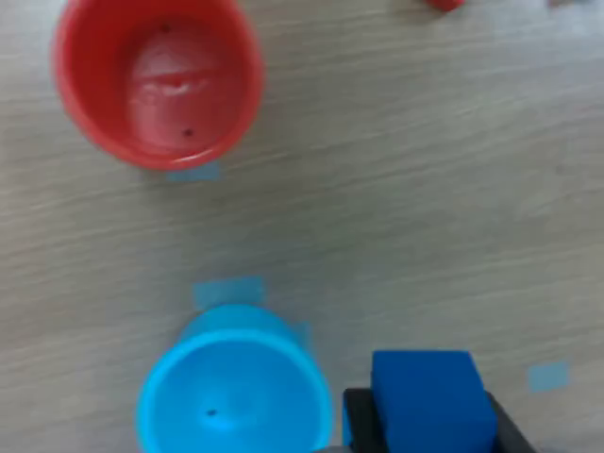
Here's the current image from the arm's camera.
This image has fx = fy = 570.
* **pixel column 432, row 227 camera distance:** 15 inches.
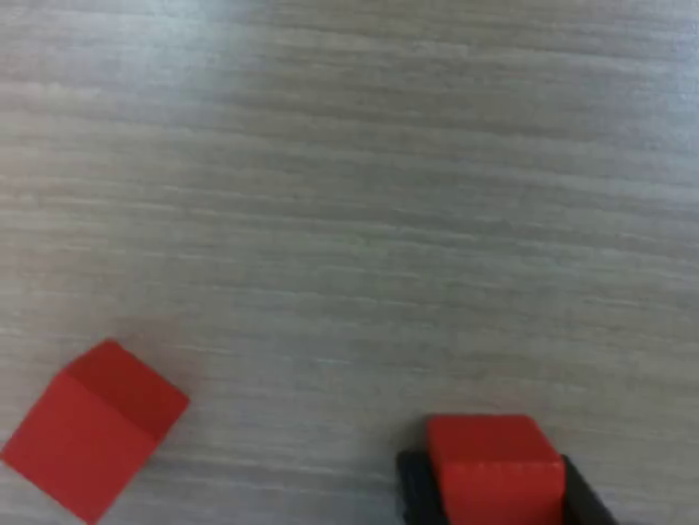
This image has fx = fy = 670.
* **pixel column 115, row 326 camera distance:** 6 inches.
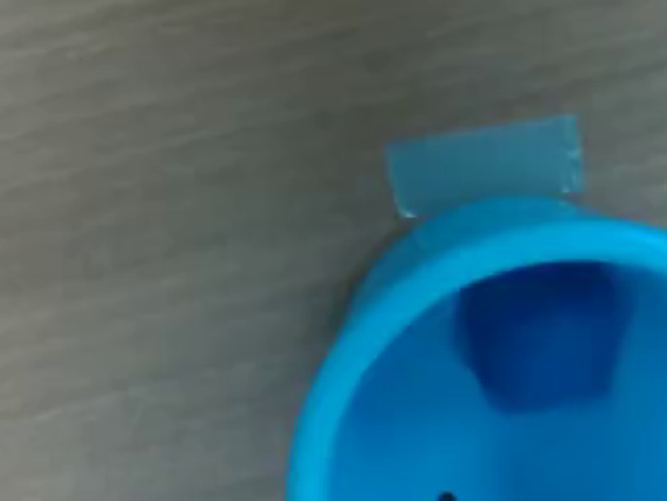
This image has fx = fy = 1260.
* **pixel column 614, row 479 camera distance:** 11 inches.
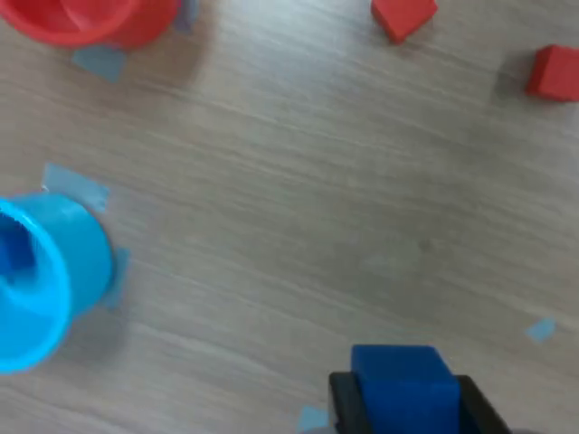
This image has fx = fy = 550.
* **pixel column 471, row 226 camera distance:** 13 inches.
